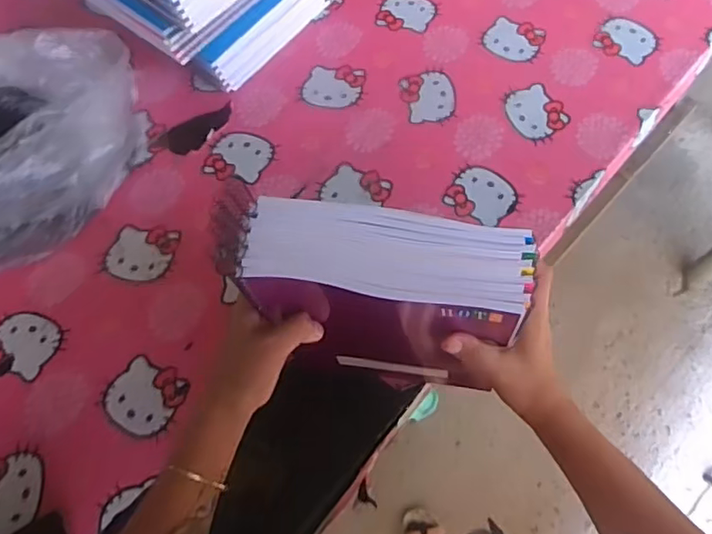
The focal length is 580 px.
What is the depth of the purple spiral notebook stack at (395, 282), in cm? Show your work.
Edges: (217, 254), (529, 309)
Real span ≈ 27.7 cm
Span in the image = √((529 − 217)² + (309 − 254)²) = 317 px
Depth = focal length × real span / span in the image = 580 × 27.7 / 317 = 50.7 cm
